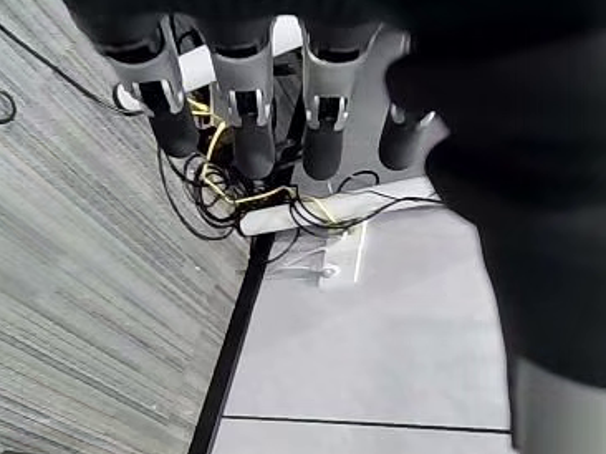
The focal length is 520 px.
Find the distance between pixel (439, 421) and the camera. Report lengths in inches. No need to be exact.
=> 28
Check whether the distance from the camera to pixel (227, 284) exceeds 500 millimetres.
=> yes
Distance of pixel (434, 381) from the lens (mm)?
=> 743
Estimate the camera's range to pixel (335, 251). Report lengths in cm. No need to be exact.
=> 97
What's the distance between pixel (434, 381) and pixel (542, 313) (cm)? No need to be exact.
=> 72
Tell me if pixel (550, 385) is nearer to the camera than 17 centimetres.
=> yes
